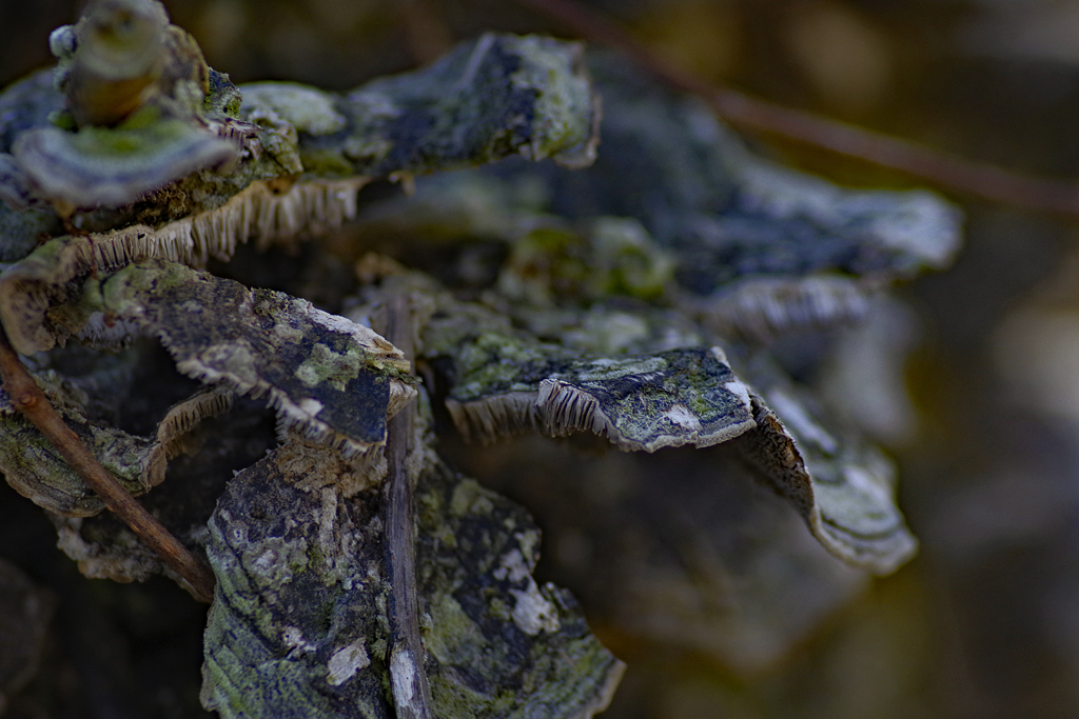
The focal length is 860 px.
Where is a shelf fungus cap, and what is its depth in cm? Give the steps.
Pixel: (116, 162)
Endpoints: (20, 168), (236, 148)
Apparent size = √((236 - 20)² + (168 - 148)²) = 217 px
Real size ≈ 1.8 cm
Depth = focal length · real size / apparent size = 860 · 1.8 / 217 = 7.1 cm
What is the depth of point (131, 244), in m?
0.09
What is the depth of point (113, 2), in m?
0.07
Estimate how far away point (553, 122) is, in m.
0.10
